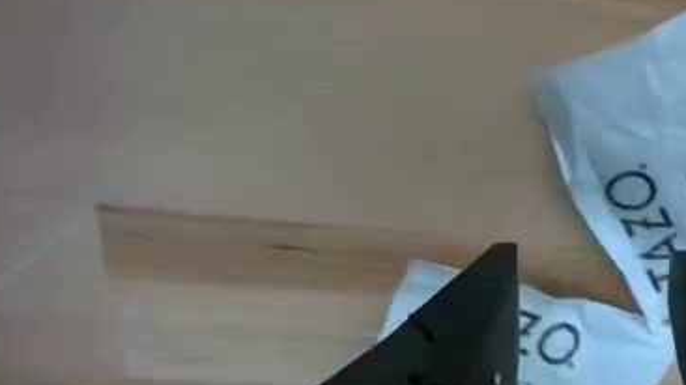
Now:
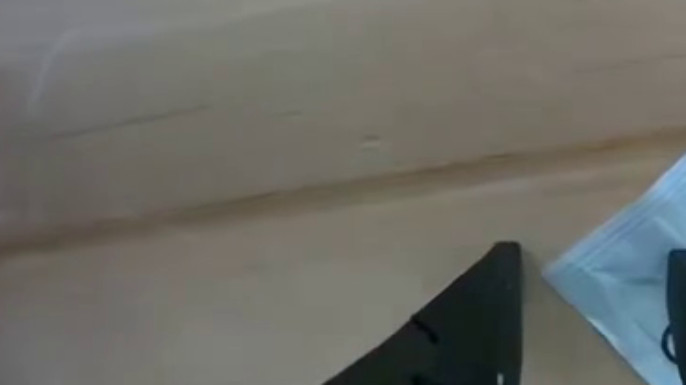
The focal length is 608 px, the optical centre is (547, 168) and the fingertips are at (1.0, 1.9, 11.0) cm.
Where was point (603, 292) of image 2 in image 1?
[572, 120]
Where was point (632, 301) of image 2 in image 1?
[594, 140]
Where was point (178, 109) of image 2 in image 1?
out of view
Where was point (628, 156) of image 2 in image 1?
out of view
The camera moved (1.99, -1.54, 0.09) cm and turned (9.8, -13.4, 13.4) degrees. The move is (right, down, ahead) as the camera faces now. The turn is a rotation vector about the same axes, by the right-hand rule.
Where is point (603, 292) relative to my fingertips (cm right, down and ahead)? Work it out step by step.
In image 1: (572, 120)
Lens distortion: small
Corrected for the turn = (572, 120) rotated by (-9.8, 13.4, -13.4) degrees = (718, 202)
Shift in x = 718 - 603 = 115 px
Pixels from centre = 718 - 547 = 171 px
Depth = (focal length × move right - pixels from centre × move ahead) / shift = (608 × 1.99 - 171 × 0.09) / 115 = (1209.92 - 15.39) / 115 = 1194.53 / 115 = 10.4 cm
Right of the camera = (x - centre x) × depth / focal length = (603 - 547) × 10.4 / 608 = 1.0 cm
Down from the camera = (y - centre y) × depth / focal length = (292 - 168) × 10.4 / 608 = 2.1 cm
From the fingertips = (right, down, depth) - fingertips = (1.0, 2.1, 10.4) - (1.0, 1.9, 11.0) = (0.0, 0.2, -0.6) cm
Between the fingers? yes
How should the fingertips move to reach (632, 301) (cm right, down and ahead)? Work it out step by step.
In image 1: (594, 140)
Lens distortion: small
Corrected for the turn = (594, 140) rotated by (-9.8, 13.4, -13.4) degrees = (746, 217)
Shift in x = 746 - 632 = 114 px
Pixels from centre = 746 - 547 = 199 px
Depth = (focal length × move right - pixels from centre × move ahead) / shift = (608 × 1.99 - 199 × 0.09) / 114 = (1209.92 - 17.91) / 114 = 1192.01 / 114 = 10.5 cm
Right of the camera = (x - centre x) × depth / focal length = (632 - 547) × 10.5 / 608 = 1.5 cm
Down from the camera = (y - centre y) × depth / focal length = (301 - 168) × 10.5 / 608 = 2.3 cm
From the fingertips = (right, down, depth) - fingertips = (1.5, 2.3, 10.5) - (1.0, 1.9, 11.0) = (0.5, 0.4, -0.5) cm
Between the fingers? yes
